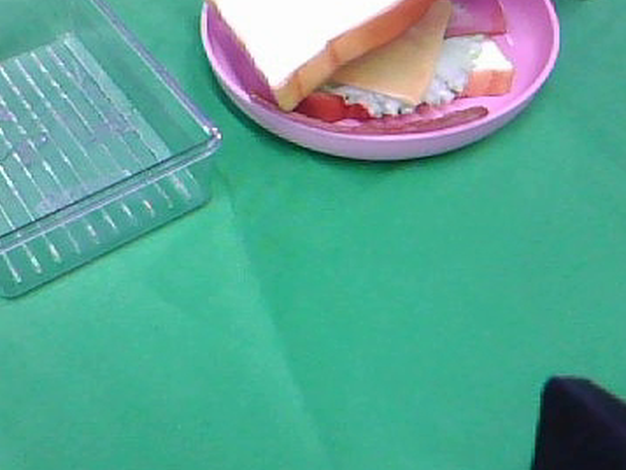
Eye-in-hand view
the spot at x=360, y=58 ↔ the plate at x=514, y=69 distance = 0.09 meters.
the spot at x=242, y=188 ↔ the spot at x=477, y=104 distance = 0.14 meters.
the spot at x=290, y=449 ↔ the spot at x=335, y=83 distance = 0.21 meters.
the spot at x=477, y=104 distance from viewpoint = 0.50 meters.
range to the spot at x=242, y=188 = 0.47 meters.
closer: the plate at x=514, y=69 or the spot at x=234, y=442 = The spot at x=234, y=442.
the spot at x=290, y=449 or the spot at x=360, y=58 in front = The spot at x=290, y=449.
